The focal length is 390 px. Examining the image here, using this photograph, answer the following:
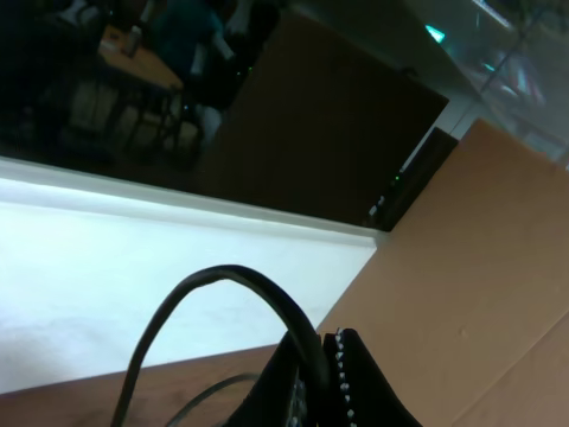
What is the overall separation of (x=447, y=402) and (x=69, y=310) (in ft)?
2.571

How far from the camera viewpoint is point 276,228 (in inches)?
29.46

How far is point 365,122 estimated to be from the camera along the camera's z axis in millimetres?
820

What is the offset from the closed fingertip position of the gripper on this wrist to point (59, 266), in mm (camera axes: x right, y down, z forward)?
(-302, 36, 439)

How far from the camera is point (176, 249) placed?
2.053 feet

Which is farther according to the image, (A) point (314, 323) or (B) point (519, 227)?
(A) point (314, 323)

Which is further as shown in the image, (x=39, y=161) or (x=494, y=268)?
(x=494, y=268)

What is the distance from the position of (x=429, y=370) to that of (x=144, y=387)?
0.622 metres

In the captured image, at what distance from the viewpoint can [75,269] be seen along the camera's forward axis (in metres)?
0.551

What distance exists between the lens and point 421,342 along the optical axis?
2.958ft

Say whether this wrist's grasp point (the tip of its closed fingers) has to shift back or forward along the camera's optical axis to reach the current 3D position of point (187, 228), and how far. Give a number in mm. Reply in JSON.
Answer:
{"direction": "forward", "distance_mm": 518}

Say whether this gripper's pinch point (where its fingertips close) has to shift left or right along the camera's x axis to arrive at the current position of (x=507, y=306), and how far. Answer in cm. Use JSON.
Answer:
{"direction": "right", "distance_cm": 46.9}

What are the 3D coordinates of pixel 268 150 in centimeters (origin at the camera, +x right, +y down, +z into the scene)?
(-2.8, -11.7, 71.8)

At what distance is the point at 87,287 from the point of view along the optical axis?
0.582 m

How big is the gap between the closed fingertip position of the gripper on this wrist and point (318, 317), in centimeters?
103.8

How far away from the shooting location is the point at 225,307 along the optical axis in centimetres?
81.2

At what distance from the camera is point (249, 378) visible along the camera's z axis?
0.902m

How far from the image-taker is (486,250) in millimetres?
821

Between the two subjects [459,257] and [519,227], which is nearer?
[519,227]

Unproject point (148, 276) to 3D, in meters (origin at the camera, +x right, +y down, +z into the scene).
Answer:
(-0.213, 0.101, 0.633)

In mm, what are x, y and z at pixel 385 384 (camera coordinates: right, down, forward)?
(18, 30, 65)

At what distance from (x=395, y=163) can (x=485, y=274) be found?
34.6 centimetres

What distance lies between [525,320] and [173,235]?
709 mm

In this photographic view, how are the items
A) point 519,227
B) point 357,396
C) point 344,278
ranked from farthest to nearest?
point 344,278
point 519,227
point 357,396

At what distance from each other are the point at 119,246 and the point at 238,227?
0.633ft

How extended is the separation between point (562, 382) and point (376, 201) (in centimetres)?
56.7

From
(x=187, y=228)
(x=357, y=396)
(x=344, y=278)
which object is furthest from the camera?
(x=344, y=278)
